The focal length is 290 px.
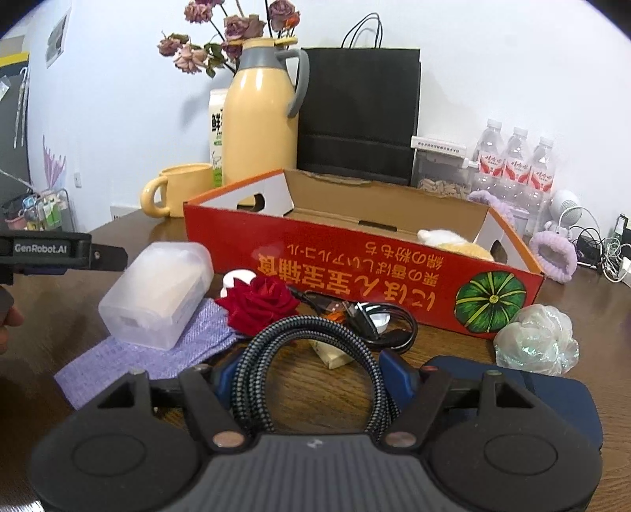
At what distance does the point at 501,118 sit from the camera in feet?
1.530

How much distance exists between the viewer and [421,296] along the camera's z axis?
222 mm

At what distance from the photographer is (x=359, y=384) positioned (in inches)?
7.09

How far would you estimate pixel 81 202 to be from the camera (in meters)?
1.191

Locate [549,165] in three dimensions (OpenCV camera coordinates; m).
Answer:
(0.498, -0.253, 0.437)

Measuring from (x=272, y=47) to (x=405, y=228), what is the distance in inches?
15.24

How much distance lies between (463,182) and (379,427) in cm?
49.4

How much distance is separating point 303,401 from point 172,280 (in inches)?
4.84

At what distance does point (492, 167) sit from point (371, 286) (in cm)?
47.3

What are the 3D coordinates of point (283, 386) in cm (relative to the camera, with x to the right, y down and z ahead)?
(-2.1, 6.4, 17.6)

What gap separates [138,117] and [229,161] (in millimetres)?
737

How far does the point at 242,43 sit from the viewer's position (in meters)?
0.382

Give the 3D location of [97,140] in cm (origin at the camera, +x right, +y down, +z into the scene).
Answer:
(-100.7, -66.2, 94.9)

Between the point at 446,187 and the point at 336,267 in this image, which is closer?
the point at 336,267

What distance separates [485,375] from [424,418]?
3.4 cm

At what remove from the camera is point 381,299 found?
23.6 centimetres

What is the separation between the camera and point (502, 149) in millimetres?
480

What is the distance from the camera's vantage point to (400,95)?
444 mm

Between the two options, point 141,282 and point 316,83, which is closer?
point 141,282

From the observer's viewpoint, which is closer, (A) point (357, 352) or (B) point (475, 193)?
(A) point (357, 352)

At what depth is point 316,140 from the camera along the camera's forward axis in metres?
0.554

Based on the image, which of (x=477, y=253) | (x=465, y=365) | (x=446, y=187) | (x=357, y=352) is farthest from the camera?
(x=446, y=187)

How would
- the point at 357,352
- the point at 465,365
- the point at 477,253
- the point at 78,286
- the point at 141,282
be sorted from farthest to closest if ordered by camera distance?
the point at 78,286, the point at 477,253, the point at 141,282, the point at 465,365, the point at 357,352
